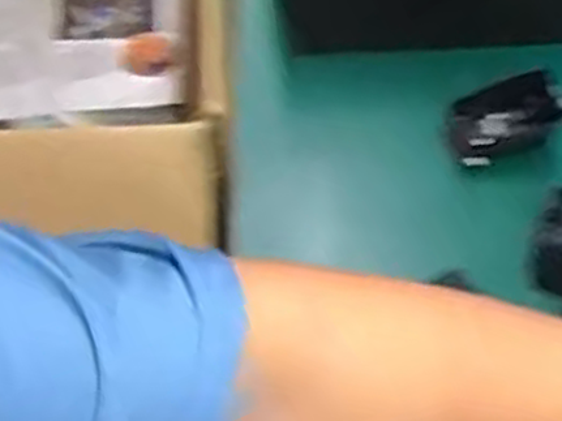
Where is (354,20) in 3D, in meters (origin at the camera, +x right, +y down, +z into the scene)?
(0.056, -0.145, 0.725)

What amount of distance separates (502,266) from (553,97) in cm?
12.1

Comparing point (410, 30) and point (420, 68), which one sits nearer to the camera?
point (420, 68)

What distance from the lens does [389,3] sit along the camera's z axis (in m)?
0.72

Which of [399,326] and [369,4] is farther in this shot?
[369,4]

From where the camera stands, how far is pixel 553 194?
0.58 metres

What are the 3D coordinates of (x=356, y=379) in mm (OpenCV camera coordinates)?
(31, 69, 389)

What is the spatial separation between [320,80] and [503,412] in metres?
0.32

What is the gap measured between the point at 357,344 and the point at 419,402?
0.03 m

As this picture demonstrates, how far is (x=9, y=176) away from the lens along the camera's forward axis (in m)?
0.53

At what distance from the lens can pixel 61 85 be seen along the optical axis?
31.46 inches

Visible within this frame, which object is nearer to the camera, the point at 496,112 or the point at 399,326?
the point at 399,326

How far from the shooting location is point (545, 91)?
0.60 meters

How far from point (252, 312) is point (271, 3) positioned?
1.282 feet

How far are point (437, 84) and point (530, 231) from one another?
12.8 centimetres

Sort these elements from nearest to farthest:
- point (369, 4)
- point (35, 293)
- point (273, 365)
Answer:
point (35, 293) < point (273, 365) < point (369, 4)

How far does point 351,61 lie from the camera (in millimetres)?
650

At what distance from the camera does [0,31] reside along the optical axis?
2.681 ft

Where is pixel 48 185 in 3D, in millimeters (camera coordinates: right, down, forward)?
(-129, -14, 536)

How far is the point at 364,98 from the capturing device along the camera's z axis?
0.65m

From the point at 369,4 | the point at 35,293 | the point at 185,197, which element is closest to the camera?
the point at 35,293

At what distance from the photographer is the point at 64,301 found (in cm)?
32.4
